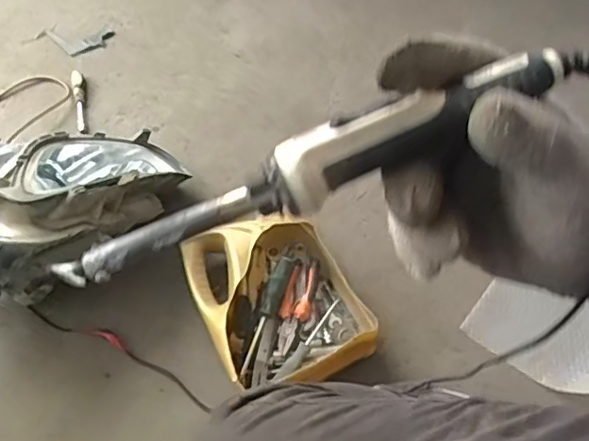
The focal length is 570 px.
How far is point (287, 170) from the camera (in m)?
0.222
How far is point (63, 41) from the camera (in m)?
1.232
